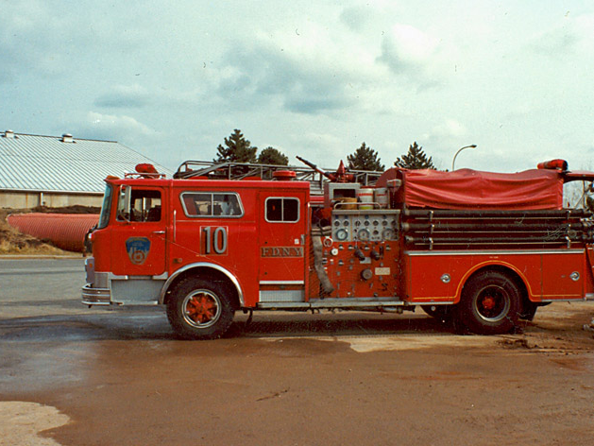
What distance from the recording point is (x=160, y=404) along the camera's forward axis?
5630mm

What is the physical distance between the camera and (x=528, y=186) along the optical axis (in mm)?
9559

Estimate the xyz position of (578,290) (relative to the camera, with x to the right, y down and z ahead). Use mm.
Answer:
(4858, 1166, 9539)

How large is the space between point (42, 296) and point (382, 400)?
11.4 metres

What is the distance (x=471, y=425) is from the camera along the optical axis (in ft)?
16.3

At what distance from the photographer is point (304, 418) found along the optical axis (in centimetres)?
521

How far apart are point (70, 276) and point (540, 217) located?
1591 cm

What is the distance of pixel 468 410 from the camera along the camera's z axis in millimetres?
5413

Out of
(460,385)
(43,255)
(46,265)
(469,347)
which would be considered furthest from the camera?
(43,255)

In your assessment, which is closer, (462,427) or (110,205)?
(462,427)

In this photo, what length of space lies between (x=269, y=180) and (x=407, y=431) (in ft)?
17.9

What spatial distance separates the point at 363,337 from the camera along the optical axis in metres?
9.24

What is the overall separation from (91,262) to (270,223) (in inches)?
119

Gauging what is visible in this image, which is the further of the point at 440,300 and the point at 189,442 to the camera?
the point at 440,300

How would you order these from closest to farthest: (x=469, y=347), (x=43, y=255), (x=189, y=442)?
(x=189, y=442), (x=469, y=347), (x=43, y=255)

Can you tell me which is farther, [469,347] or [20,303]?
[20,303]

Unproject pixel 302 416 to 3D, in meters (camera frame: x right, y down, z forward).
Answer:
(0.05, 1.83, 5.26)

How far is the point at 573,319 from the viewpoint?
435 inches

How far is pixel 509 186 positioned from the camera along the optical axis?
9.52 meters

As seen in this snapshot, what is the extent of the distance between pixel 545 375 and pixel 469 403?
1.69 m

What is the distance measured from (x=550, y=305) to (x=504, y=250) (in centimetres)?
463

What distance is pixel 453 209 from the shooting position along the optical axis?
9.38m

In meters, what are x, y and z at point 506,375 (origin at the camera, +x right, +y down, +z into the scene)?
(2.56, 1.86, 6.74)
